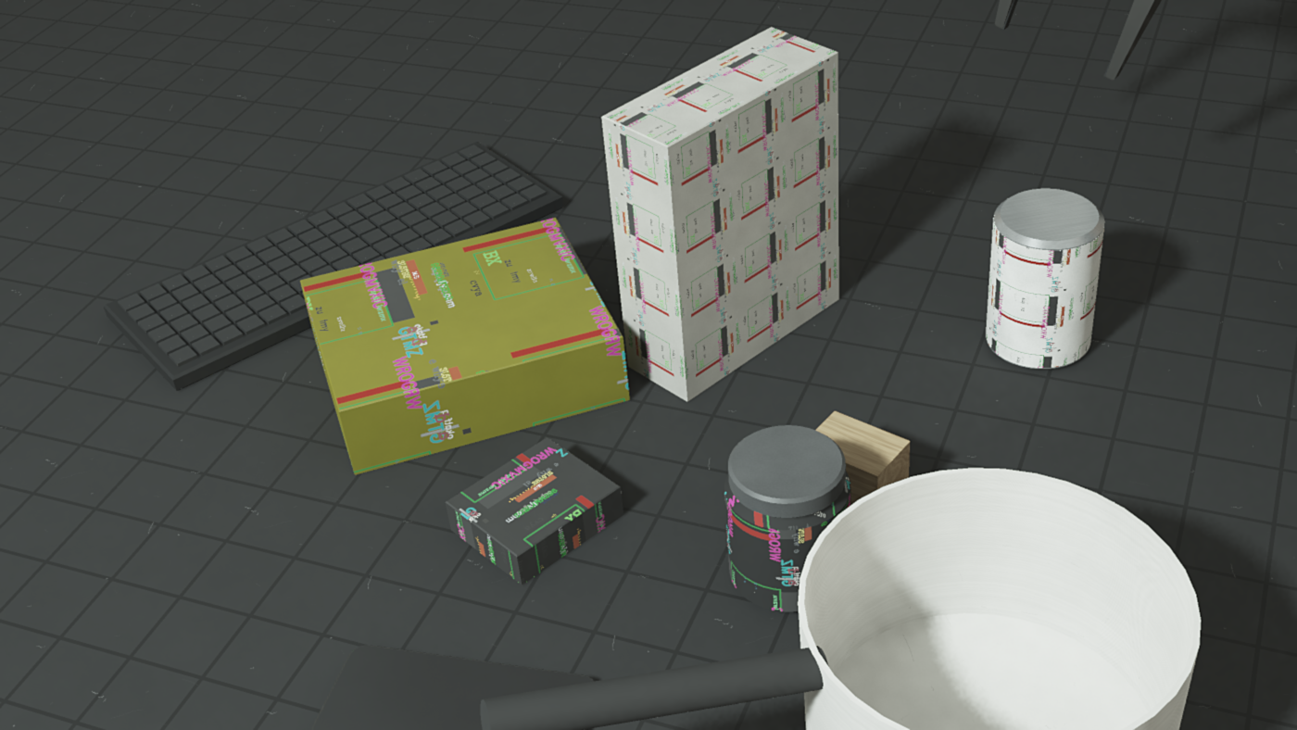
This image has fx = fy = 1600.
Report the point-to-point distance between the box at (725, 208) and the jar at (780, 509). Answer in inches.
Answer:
Around 9.8 in.
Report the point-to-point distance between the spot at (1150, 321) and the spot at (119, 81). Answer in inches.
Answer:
Around 40.6 in.
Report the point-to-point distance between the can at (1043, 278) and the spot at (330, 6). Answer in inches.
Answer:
Around 36.6 in.
